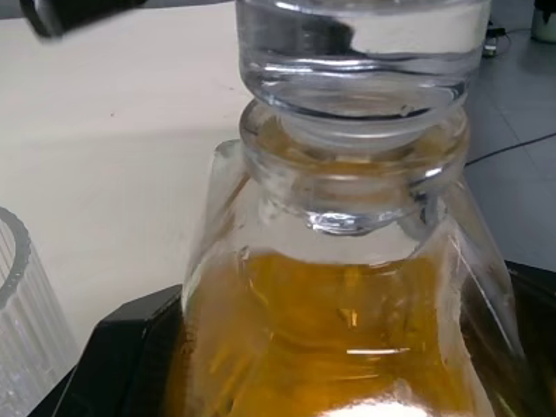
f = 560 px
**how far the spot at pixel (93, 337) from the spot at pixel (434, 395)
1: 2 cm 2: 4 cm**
2

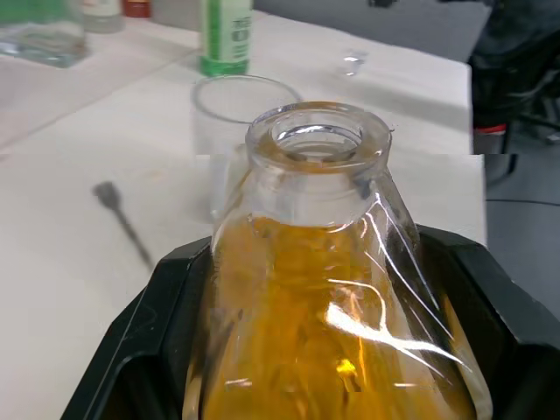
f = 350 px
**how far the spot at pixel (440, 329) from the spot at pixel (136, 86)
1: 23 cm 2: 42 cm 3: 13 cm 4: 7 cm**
2

